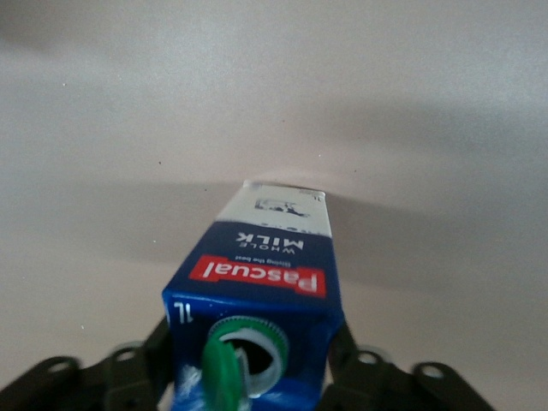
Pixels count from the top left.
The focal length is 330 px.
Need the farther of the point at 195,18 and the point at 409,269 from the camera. point at 409,269
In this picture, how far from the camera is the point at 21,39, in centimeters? 28.1
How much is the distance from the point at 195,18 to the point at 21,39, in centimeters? 15.4
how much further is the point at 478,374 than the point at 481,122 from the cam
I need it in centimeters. 8.1
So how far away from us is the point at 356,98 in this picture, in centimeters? 27.2
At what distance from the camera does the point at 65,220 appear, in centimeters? 33.5
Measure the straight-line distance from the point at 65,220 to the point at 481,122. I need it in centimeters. 39.7
